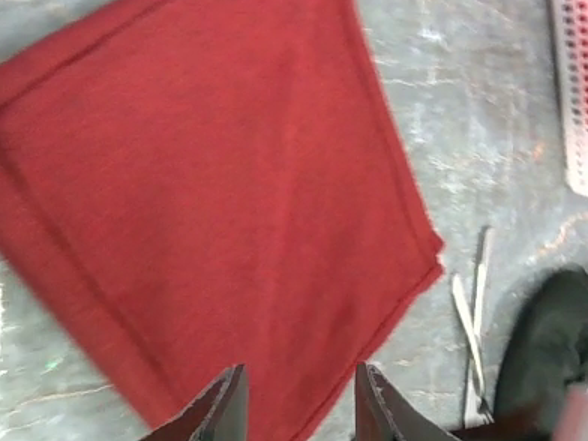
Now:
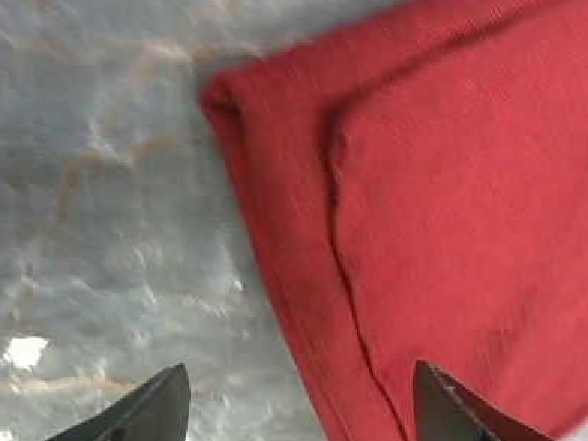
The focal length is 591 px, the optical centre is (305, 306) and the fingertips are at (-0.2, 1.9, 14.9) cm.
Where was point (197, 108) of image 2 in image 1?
out of view
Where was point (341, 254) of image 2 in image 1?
[47, 218]
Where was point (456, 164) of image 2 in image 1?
[123, 142]
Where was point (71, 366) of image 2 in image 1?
out of view
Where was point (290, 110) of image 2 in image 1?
out of view
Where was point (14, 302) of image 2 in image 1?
out of view
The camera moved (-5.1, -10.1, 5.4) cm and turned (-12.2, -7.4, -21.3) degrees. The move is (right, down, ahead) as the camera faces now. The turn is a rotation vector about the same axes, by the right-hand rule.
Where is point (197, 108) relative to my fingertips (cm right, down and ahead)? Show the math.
Match in image 1: out of view, so can't triangulate
Depth by eye ≈ 13.3 cm
Right of the camera = (x - centre x) · depth / focal length = (197 - 305) · 13.3 / 591 = -2.4 cm
Down from the camera = (y - centre y) · depth / focal length = (108 - 306) · 13.3 / 591 = -4.5 cm
Offset = (right, down, depth) - fingertips = (-2.4, -4.5, 13.3) - (-0.2, 1.9, 14.9) = (-2.2, -6.4, -1.6) cm
Between the fingers? no
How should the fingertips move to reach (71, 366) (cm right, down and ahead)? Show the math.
Match in image 1: out of view, so can't triangulate
Depth by eye ≈ 15.0 cm
Right of the camera = (x - centre x) · depth / focal length = (71 - 305) · 15.0 / 591 = -5.9 cm
Down from the camera = (y - centre y) · depth / focal length = (366 - 306) · 15.0 / 591 = 1.5 cm
Offset = (right, down, depth) - fingertips = (-5.9, 1.5, 15.0) - (-0.2, 1.9, 14.9) = (-5.7, -0.4, 0.1) cm
Between the fingers? no
